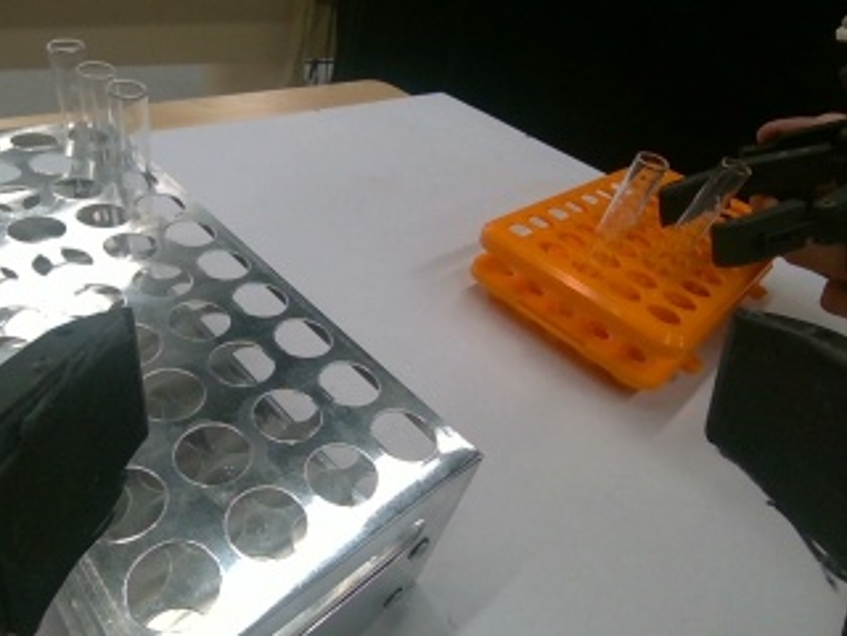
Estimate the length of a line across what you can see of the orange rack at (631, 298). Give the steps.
Real span ~ 12.6 cm
Opposite edges: (523, 208), (710, 333)
Apparent span = sqrt((710 - 523)**2 + (333 - 208)**2) = 225 px
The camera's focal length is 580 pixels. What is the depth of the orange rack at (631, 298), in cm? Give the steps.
Distance from the camera = focal length * real span / apparent span = 580 * 12.6 / 225 = 32.5 cm
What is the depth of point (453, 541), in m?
0.22
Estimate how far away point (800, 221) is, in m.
0.28
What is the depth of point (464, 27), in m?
1.35
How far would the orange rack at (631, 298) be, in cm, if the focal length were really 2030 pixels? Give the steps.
Distance from the camera = focal length * real span / apparent span = 2030 * 12.6 / 225 = 113.7 cm
